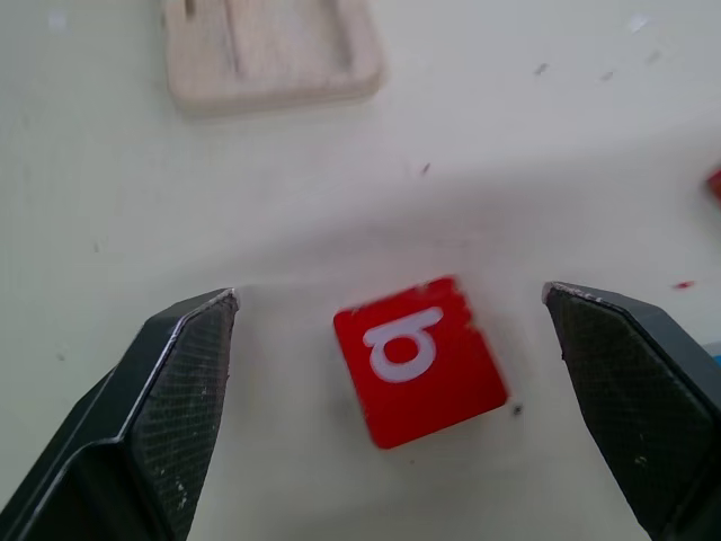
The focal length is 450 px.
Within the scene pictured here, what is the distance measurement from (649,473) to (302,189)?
0.095 m

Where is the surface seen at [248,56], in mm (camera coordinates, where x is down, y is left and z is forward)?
(-61, 31, 128)

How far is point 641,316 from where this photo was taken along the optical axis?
0.236 feet

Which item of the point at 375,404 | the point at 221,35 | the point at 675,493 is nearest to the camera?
the point at 675,493

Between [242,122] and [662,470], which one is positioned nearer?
[662,470]

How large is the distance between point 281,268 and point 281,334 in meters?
0.017

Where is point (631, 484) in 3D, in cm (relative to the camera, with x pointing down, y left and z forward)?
(3.5, -4.5, 7.2)

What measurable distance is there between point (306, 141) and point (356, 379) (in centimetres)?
6.8

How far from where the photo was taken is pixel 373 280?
11.3cm

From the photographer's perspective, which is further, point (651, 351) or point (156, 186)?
point (156, 186)

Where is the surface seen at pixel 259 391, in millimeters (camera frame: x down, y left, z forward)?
(28, 22, 100)

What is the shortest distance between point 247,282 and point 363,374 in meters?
0.038

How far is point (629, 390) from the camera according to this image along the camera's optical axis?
0.073m

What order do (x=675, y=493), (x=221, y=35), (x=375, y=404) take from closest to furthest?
(x=675, y=493) → (x=375, y=404) → (x=221, y=35)

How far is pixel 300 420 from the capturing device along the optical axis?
0.325 feet

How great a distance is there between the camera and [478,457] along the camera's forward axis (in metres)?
0.097

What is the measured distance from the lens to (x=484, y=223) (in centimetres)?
11.9

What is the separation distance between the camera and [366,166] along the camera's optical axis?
123 mm

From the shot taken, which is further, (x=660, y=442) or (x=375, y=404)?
(x=375, y=404)

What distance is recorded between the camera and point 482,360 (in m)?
0.096

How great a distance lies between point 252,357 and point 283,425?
17 millimetres

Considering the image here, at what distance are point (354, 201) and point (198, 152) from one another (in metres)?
0.045

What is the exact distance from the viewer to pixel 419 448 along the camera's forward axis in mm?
99
